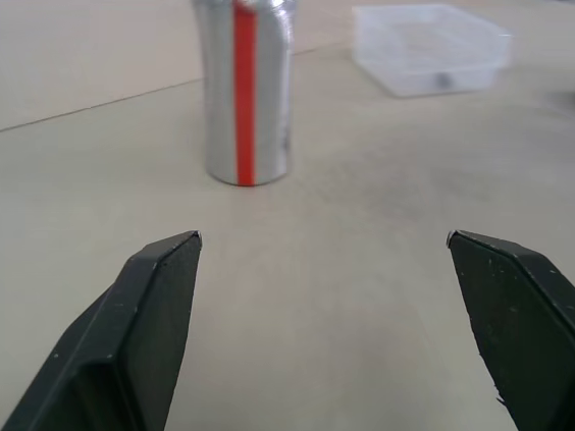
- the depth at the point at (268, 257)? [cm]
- 19.4 cm
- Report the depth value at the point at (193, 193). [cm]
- 23.1 cm
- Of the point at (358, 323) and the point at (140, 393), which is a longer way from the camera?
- the point at (358, 323)
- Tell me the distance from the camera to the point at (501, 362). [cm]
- 7.8 cm
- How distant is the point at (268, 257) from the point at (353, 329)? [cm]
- 5.6 cm
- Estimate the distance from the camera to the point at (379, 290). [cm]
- 17.8 cm
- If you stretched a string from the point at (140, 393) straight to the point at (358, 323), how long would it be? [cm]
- 11.2 cm
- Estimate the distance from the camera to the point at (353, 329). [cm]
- 15.8 cm
